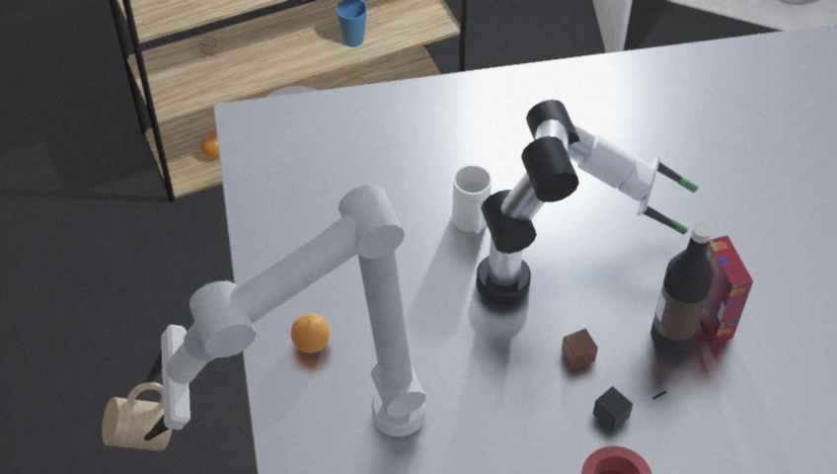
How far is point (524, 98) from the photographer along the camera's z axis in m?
2.65

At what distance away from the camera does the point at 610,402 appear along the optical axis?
2.18 metres

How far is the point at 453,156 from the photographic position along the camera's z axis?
2557 millimetres

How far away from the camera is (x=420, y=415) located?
2178mm

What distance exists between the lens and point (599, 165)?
2292 millimetres

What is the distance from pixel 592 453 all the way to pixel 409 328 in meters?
0.40

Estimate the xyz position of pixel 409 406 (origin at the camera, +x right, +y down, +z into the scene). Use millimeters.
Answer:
(-15, 271, 2131)

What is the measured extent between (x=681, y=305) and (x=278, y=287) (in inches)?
30.10

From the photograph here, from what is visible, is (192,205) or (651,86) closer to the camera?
(651,86)

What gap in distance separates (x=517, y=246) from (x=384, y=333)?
14.23 inches

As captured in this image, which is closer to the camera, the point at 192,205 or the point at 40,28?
the point at 192,205

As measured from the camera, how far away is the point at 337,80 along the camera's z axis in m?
3.86

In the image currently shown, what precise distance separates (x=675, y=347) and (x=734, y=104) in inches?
24.08

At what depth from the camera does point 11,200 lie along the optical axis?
360.2cm

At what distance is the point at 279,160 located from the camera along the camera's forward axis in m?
2.55

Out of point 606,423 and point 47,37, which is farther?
point 47,37

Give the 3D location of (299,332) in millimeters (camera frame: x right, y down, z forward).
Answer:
(-201, 161, 2246)
